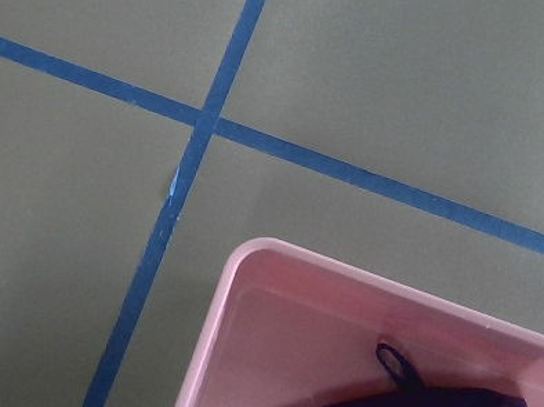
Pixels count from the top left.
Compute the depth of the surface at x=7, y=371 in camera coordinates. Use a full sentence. The surface at x=7, y=371 is at a depth of 12.2 inches.
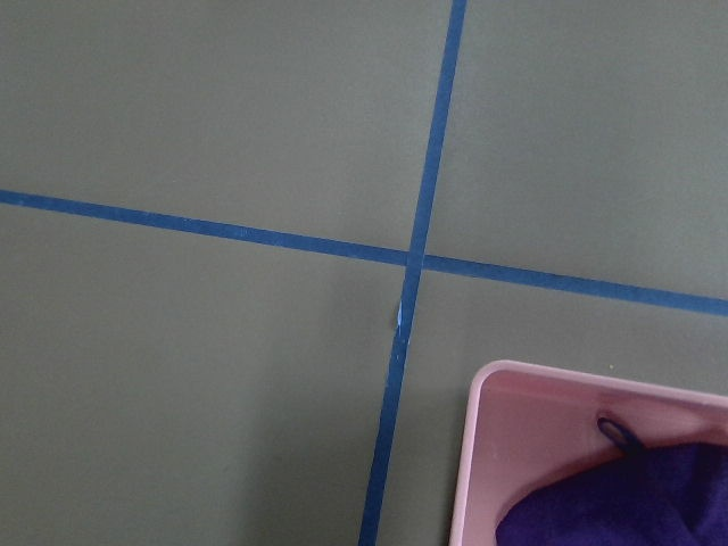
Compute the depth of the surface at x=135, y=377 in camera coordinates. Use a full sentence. The surface at x=135, y=377 is at a depth of 13.7 inches.
